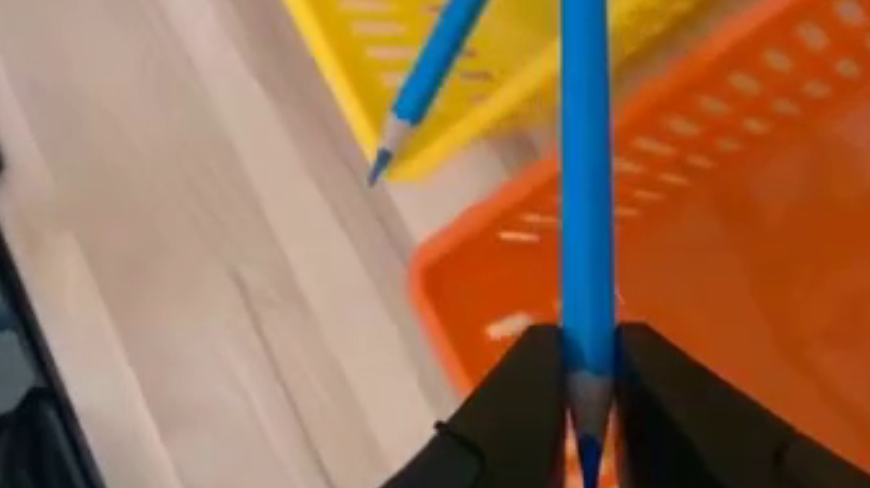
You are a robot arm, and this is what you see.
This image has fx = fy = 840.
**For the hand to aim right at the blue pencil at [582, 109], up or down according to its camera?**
Up.

